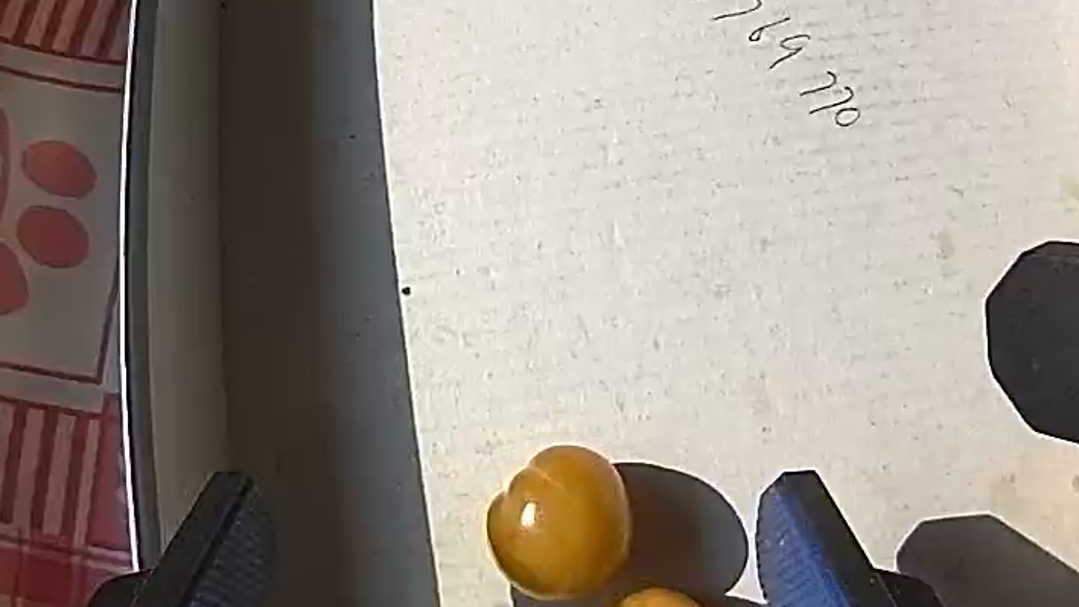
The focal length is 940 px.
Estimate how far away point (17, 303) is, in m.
0.17
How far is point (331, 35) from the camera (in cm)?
18.3
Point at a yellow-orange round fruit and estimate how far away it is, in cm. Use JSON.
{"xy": [560, 527], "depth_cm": 13.2}
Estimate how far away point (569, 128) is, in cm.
17.2
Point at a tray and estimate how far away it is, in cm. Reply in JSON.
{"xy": [484, 157], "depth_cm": 17.1}
